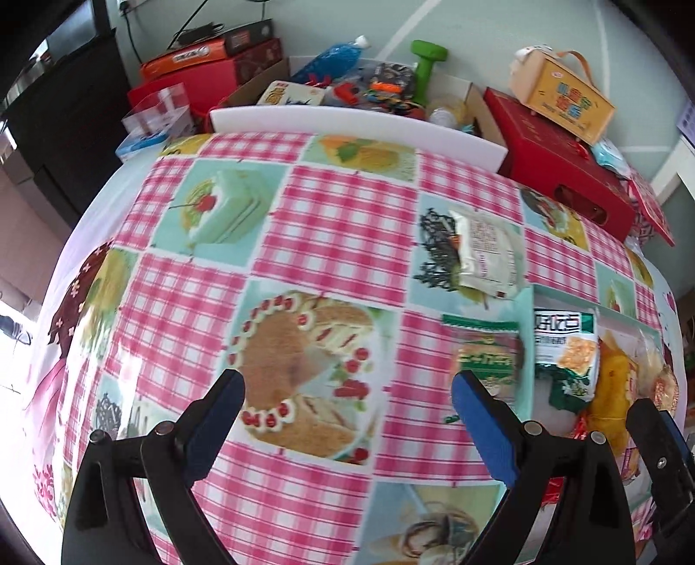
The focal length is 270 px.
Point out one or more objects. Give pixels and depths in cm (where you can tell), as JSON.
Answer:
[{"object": "green cookie packet", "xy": [487, 359], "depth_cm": 16.5}, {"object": "tray", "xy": [527, 330], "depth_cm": 17.2}, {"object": "white packet", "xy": [487, 252], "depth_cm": 20.1}, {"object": "green-and-white packet", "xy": [563, 348], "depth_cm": 14.9}, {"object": "green dumbbell", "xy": [428, 65]}]

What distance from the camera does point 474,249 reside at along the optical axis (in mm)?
201

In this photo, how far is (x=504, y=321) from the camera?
20.0 cm

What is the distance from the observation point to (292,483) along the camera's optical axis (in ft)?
0.47

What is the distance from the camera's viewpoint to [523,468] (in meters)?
0.05

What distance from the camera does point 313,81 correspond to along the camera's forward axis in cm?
36.8

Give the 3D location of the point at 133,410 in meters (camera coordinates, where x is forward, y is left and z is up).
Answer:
(0.152, 0.175, -0.092)

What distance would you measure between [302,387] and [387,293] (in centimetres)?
9.5

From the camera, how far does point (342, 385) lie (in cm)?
17.4

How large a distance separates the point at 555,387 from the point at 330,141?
0.33 metres

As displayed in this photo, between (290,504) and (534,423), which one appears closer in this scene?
(534,423)

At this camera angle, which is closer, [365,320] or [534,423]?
[534,423]

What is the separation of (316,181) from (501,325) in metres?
0.21

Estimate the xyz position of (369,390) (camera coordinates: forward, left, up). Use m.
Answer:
(0.173, -0.016, -0.062)

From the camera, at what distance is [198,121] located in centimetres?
38.1

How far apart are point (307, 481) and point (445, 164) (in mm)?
322

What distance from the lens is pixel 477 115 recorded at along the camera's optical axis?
1.171 feet
